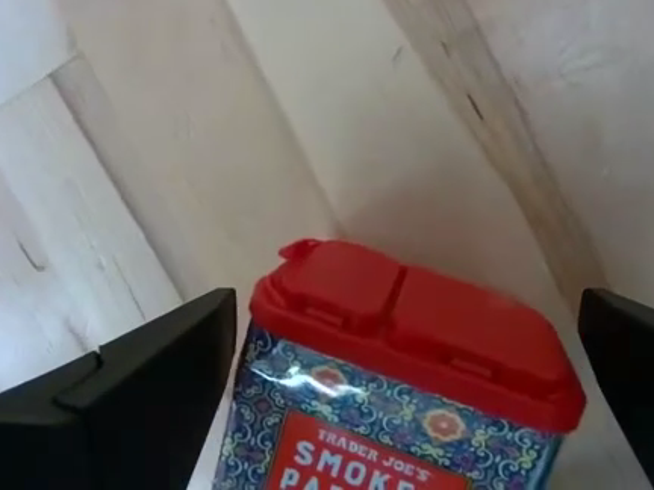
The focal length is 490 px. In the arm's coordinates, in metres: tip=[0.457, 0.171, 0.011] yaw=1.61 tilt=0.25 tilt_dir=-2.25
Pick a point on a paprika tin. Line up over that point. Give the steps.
Paprika tin: pixel (394, 354)
Going straight down, the gripper lands at: (412, 307)
Error right in the image ≈ -0.001 m
Error up in the image ≈ 0.000 m
Image right, in the arm's axes = (cos(yaw), sin(yaw)) = (cos(1.61), sin(1.61)) = (-0.039, 0.999)
Image up, in the arm's axes = (-sin(yaw), cos(yaw)) = (-0.999, -0.039)
Move = error right * image right + error up * image up = -0.001 * (-0.039, 0.999) + 0.000 * (-0.999, -0.039) = (0.000, -0.001) m
Goal = tip + move = (0.457, 0.171) + (0.000, -0.001) = (0.457, 0.170) m
Length of the move = sqrt(0.000^2 + (-0.001)^2) = 0.001 m
Already lined up (within 0.02 m)? 0.001 < 0.02, so yes
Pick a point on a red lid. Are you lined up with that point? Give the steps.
Red lid: pixel (409, 309)
Going straight down, the gripper lands at: (412, 307)
Error right in the image ≈ 0.000 m
Error up in the image ≈ 0.004 m
Image right, in the arm's axes = (cos(yaw), sin(yaw)) = (cos(1.61), sin(1.61)) = (-0.039, 0.999)
Image up, in the arm's axes = (-sin(yaw), cos(yaw)) = (-0.999, -0.039)
Move = error right * image right + error up * image up = 0.000 * (-0.039, 0.999) + 0.004 * (-0.999, -0.039) = (-0.004, 0.000) m
Goal = tip + move = (0.457, 0.171) + (-0.004, 0.000) = (0.453, 0.171) m
Length of the move = sqrt((-0.004)^2 + 0.000^2) = 0.004 m
Lined up (within 0.02 m)? 0.004 < 0.02, so yes
